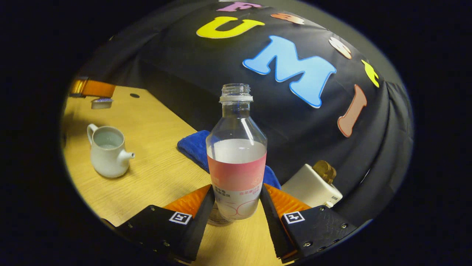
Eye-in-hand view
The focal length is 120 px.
**Question:** the bottle at (236, 139) how wide
(in millimeters) Roughly is fine. Just the number.
**Answer:** 50

**Question:** What depth does the camera see the blue towel at (millimeters)? Roughly is fine. Just the number.
**Answer:** 312

